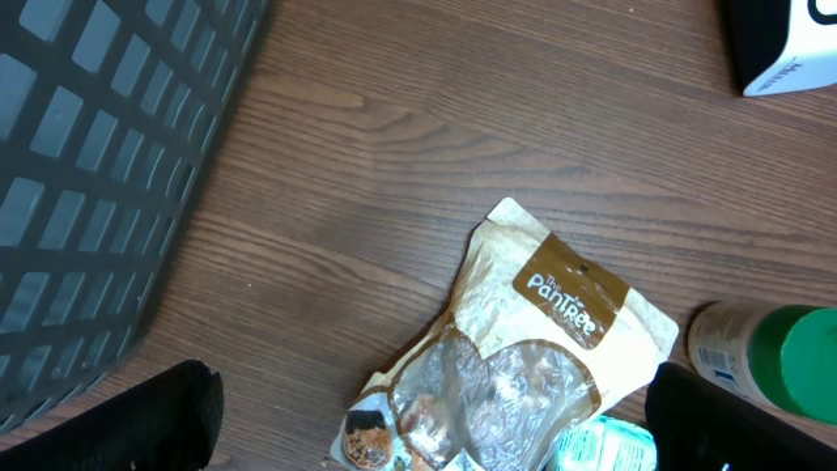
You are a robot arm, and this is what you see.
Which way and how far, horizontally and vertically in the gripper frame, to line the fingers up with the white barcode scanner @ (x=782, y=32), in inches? Right by 10 inches, up by 3 inches.
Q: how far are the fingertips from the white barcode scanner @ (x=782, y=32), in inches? Around 15 inches.
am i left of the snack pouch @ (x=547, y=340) Yes.
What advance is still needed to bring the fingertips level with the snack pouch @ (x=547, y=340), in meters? Around 0.15 meters.
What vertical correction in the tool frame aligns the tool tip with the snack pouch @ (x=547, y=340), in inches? Down by 5 inches.
